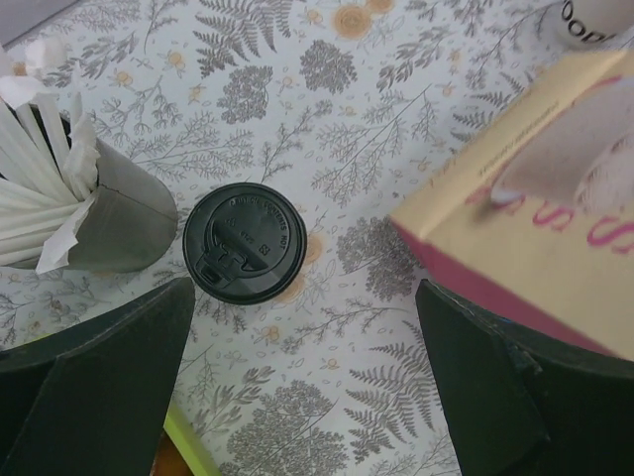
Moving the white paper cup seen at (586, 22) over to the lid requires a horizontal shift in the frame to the left.
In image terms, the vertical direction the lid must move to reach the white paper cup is up.
